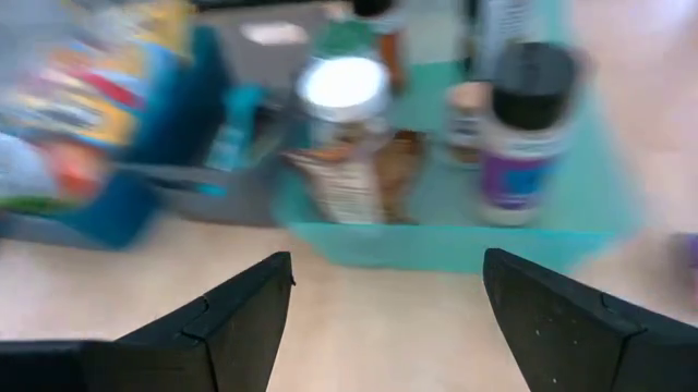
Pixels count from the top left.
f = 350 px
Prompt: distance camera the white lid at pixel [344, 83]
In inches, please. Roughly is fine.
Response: 8

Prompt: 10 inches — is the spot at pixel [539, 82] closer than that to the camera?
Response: yes

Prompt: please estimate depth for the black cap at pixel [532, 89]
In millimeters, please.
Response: 158

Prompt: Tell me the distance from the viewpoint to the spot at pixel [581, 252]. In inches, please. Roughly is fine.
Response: 7

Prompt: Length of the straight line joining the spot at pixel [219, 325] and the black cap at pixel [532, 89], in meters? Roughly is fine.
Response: 0.16

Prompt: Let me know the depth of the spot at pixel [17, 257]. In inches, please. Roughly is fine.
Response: 13

